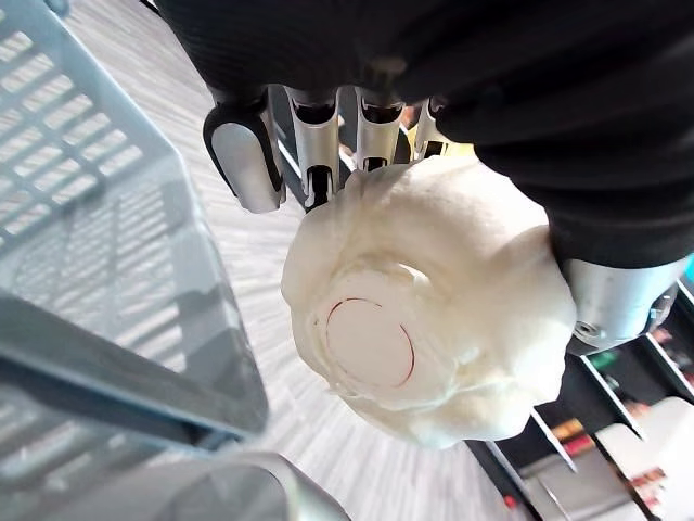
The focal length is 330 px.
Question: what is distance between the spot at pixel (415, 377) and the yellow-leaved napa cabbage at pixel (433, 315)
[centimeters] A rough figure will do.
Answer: 2 cm

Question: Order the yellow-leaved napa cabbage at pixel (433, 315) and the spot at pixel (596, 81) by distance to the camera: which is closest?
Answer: The spot at pixel (596, 81)

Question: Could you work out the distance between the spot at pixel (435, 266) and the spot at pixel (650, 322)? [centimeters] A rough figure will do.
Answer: 7 cm

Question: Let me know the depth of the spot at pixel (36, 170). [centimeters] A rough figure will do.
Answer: 25 cm

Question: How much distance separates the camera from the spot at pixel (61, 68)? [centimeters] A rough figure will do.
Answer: 23 cm

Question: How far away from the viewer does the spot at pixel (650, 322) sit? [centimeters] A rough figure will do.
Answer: 10 cm

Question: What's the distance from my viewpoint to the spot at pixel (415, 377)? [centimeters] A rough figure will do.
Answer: 9 cm

